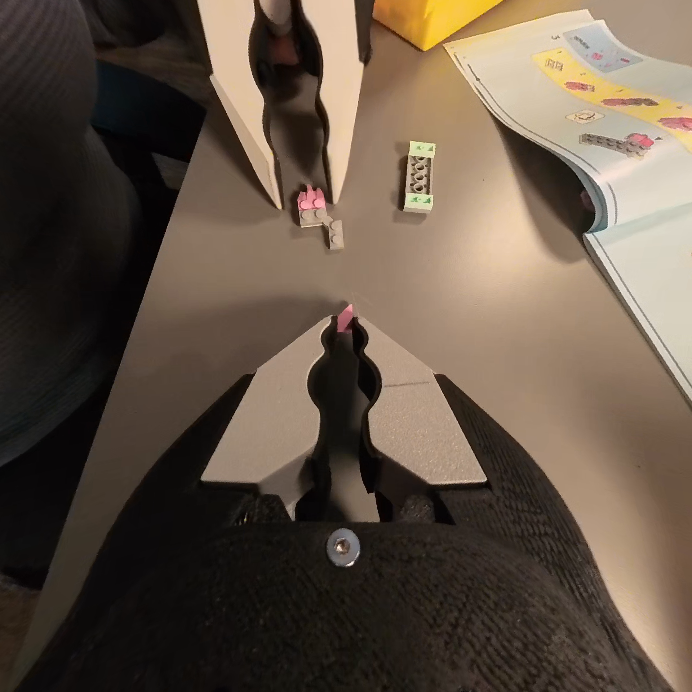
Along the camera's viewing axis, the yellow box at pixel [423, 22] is 19.9 centimeters out.
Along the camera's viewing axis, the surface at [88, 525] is 12.7 centimeters out.
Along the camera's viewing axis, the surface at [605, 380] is 14.7 centimeters out.
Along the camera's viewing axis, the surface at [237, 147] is 19.2 centimeters out.
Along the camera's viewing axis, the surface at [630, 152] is 15.7 centimeters out.
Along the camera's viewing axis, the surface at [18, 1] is 13.3 centimeters out.
